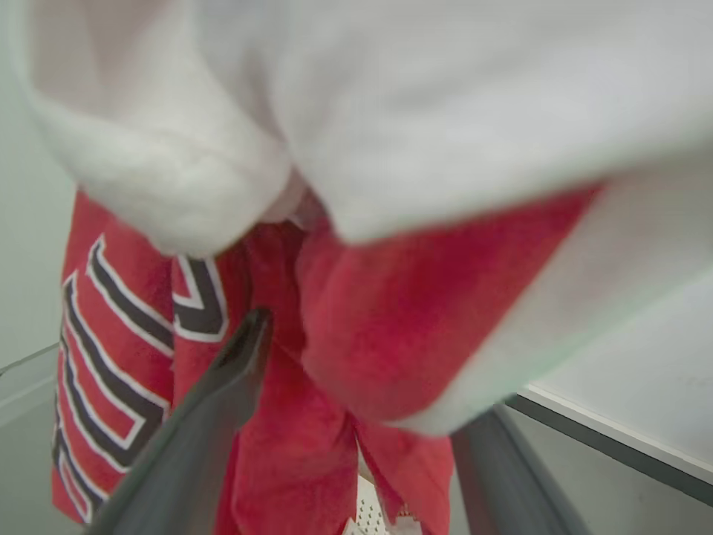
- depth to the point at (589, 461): 58 centimeters
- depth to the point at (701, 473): 55 centimeters
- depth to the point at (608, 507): 51 centimeters
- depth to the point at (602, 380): 61 centimeters
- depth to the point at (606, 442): 62 centimeters
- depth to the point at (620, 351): 58 centimeters
